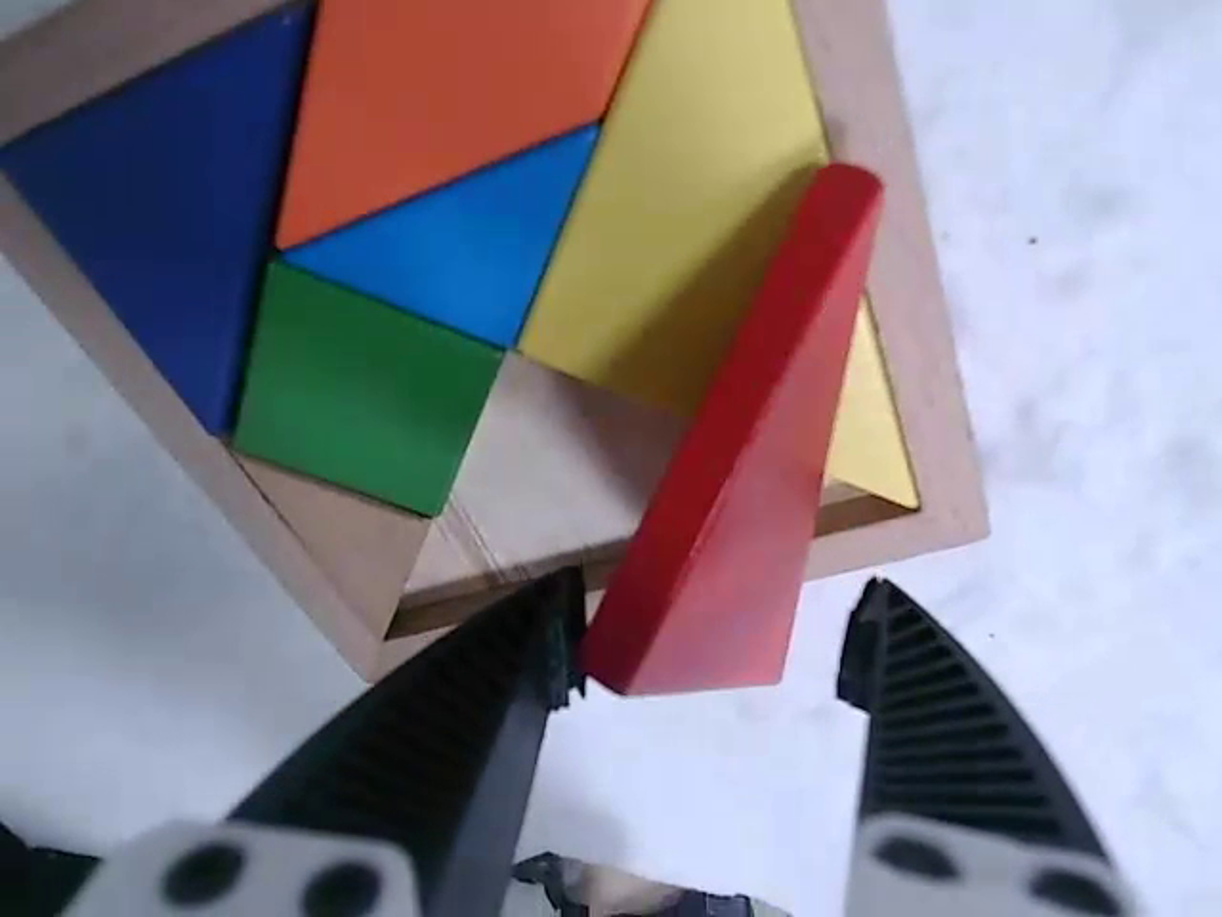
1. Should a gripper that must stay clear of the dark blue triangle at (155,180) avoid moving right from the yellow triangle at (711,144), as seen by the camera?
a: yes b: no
b
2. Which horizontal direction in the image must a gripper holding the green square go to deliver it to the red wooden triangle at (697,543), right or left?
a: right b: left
a
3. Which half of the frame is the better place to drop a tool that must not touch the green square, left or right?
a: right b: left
a
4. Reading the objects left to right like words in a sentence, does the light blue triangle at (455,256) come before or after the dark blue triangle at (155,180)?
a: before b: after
b
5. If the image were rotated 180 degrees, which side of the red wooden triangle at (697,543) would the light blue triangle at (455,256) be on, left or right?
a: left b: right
b
